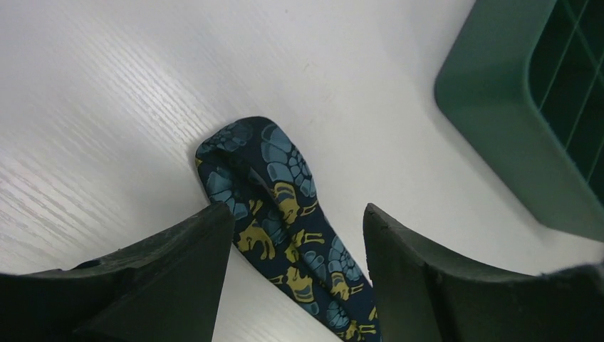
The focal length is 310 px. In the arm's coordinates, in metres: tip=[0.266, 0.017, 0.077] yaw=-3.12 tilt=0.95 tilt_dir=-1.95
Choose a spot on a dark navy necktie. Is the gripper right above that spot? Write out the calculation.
Dark navy necktie: pixel (252, 167)
Where the gripper would land: (261, 197)
Error right in the image ≈ -0.008 m
Error up in the image ≈ 0.019 m
Image right, in the arm's axes = (cos(yaw), sin(yaw)) = (cos(-3.12), sin(-3.12)) = (-1.000, -0.022)
Image up, in the arm's axes = (-sin(yaw), cos(yaw)) = (0.022, -1.000)
Move = error right × image right + error up × image up = -0.008 × (-1.000, -0.022) + 0.019 × (0.022, -1.000) = (0.008, -0.019) m
New position = tip + move = (0.266, 0.017) + (0.008, -0.019) = (0.274, -0.002) m
Distance to move = √(0.008² + (-0.019)²) = 0.021 m
Lined up (within 0.02 m)? 0.021 ≥ 0.02, so no
